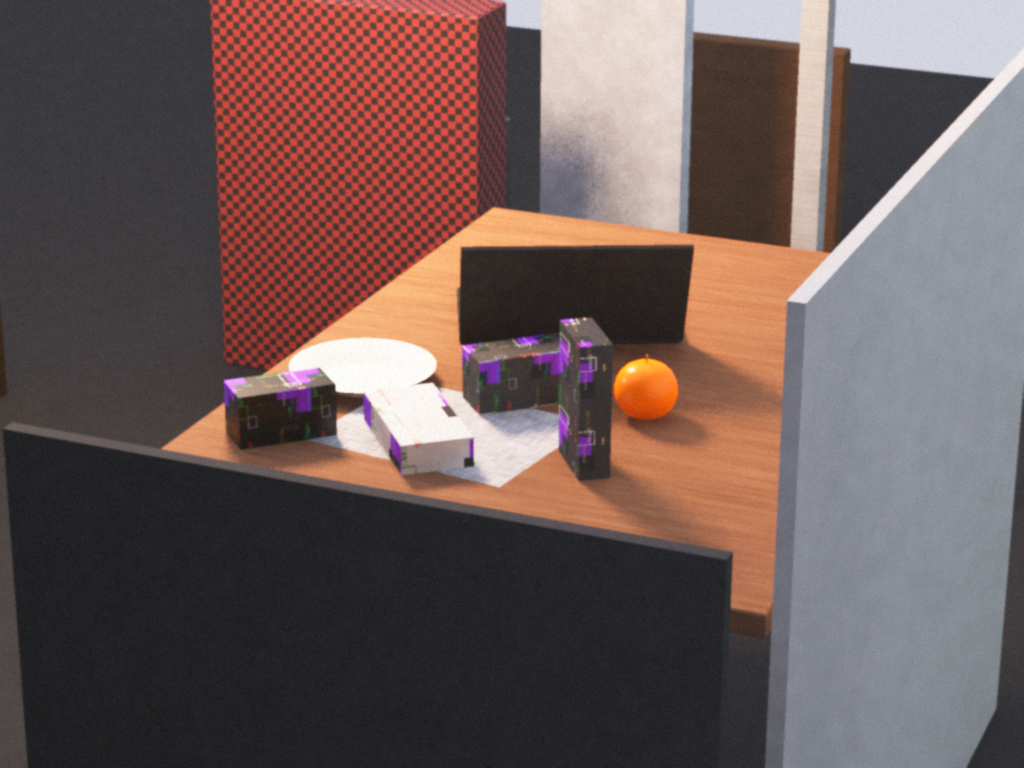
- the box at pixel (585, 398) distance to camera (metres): 3.1
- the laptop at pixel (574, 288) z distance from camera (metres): 3.4
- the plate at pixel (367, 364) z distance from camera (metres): 3.4
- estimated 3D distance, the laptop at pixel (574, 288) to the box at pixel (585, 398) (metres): 0.4
